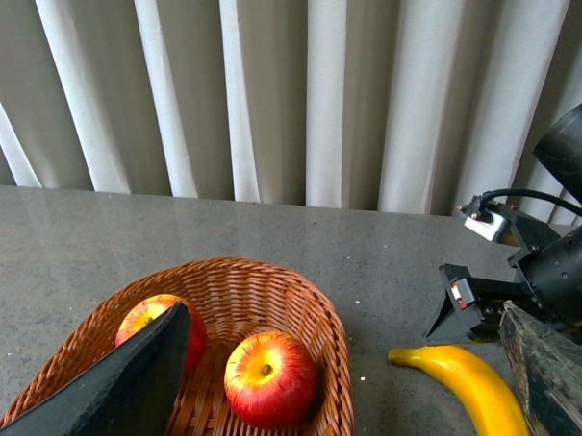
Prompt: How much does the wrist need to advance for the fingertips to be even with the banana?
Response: About 13 cm along the axis.

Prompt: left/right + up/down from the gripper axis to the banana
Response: The move is 14 cm right and 20 cm down.

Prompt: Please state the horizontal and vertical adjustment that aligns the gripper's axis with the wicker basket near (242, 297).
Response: The sideways and vertical offset from the gripper's axis to the wicker basket near (242, 297) is 8 cm left and 19 cm down.

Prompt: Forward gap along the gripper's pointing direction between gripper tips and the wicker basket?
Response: About 25 cm.

